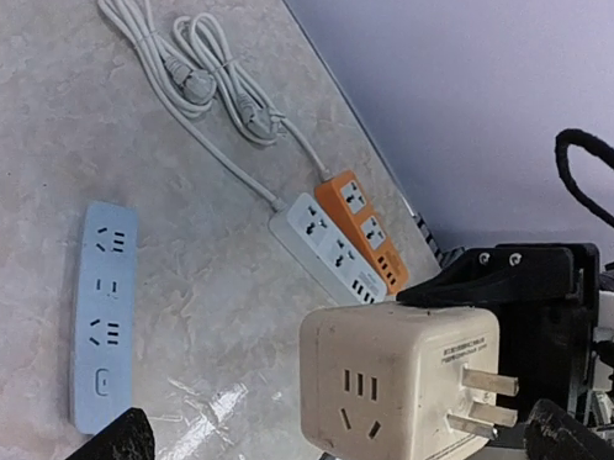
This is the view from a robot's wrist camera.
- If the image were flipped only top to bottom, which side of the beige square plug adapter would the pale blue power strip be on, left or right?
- Left.
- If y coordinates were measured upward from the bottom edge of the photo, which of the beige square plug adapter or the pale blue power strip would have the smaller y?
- The beige square plug adapter.
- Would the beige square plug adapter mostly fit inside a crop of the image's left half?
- No.
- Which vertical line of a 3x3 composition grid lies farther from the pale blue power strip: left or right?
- Right.
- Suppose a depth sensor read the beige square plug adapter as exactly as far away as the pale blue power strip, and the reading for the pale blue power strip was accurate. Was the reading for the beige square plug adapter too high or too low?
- Too high.
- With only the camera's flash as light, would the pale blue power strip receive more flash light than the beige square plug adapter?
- No.
